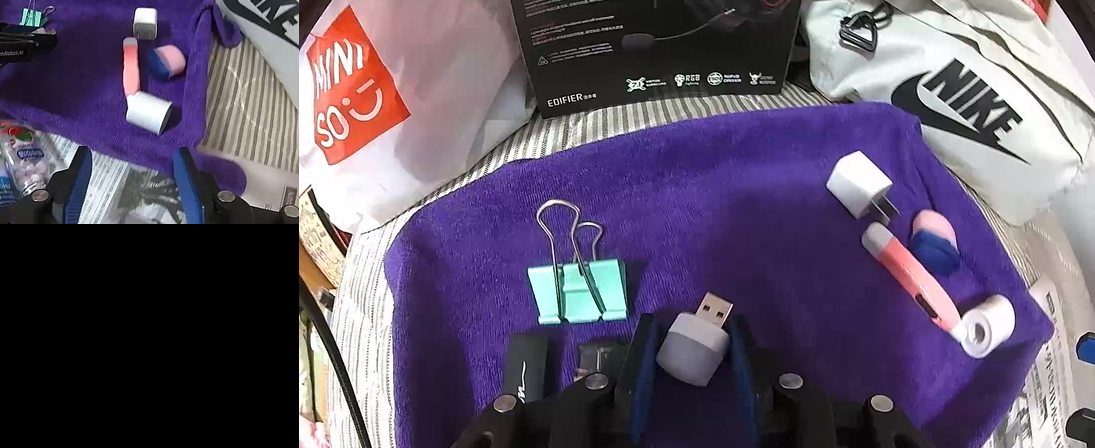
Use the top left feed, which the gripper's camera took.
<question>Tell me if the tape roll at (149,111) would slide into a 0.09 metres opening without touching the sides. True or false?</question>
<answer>True.</answer>
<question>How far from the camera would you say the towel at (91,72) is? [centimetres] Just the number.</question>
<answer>24.1</answer>
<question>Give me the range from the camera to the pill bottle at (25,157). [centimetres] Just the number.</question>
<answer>16.1</answer>
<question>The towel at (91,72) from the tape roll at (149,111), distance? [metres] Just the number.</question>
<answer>0.091</answer>
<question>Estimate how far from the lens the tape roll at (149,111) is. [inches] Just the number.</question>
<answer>7.1</answer>
